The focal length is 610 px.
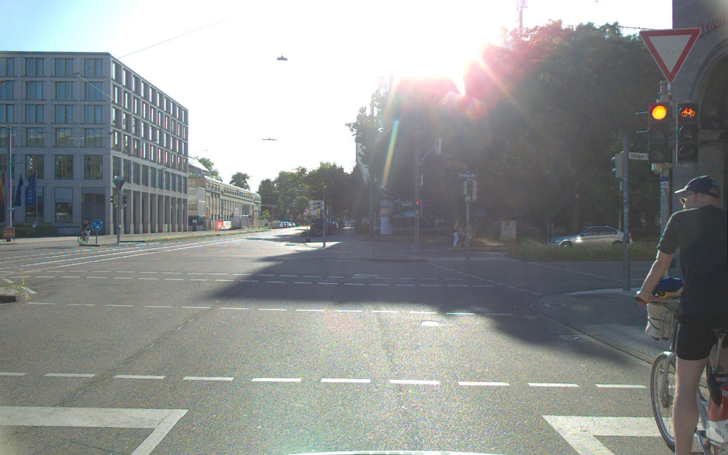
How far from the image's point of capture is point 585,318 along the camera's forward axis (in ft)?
35.1

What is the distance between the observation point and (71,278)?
16059mm

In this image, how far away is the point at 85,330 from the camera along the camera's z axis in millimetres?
8648

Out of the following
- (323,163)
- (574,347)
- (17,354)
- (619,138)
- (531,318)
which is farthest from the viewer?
(323,163)

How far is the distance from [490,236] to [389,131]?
37.8ft

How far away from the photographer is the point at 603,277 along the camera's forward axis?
18.4 m

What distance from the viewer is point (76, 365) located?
6.60 meters

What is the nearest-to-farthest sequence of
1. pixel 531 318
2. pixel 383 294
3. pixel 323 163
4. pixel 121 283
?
pixel 531 318 → pixel 383 294 → pixel 121 283 → pixel 323 163

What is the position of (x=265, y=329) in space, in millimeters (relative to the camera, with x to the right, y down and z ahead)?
(-1558, 1499, 9131)

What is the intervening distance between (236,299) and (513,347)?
642 cm

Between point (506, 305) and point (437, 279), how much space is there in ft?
17.9

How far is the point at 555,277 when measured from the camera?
1842 cm

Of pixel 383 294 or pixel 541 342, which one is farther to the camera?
pixel 383 294

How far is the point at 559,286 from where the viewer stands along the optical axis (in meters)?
16.3

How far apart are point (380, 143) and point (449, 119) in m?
5.68

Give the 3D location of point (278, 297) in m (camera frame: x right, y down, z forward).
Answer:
(-1.97, 1.50, 13.16)

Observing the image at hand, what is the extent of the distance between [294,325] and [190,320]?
1676 millimetres

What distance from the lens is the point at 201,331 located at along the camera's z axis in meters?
8.91

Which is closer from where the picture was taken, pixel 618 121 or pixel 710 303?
pixel 710 303

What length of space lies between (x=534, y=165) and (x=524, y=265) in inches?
846

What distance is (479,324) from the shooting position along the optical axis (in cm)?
1005

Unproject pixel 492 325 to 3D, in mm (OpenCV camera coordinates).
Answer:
(2018, 1595, 10082)

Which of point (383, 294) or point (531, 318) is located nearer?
point (531, 318)
